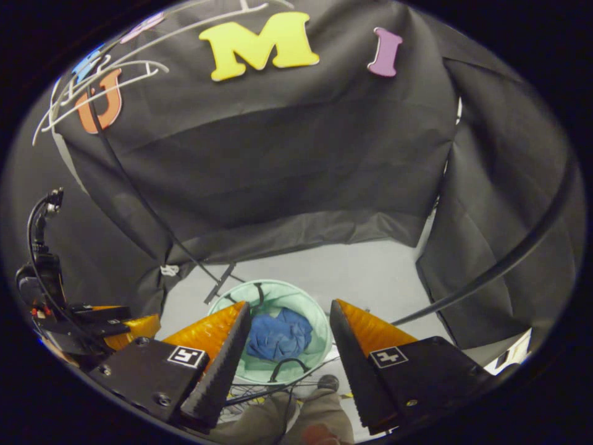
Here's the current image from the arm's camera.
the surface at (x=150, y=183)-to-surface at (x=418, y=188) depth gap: 226 mm
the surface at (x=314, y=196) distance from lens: 1041 mm
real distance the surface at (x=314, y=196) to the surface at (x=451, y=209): 707 mm
